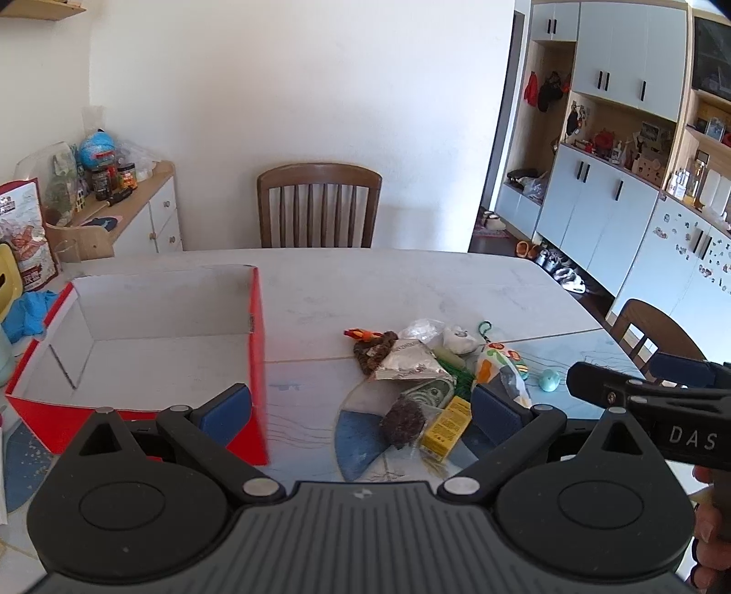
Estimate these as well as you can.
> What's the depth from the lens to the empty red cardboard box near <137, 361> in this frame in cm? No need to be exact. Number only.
39
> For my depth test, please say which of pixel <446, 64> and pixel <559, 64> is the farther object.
pixel <559, 64>
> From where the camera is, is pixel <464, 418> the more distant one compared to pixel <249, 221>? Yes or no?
No
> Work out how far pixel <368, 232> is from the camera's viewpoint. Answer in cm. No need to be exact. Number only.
130
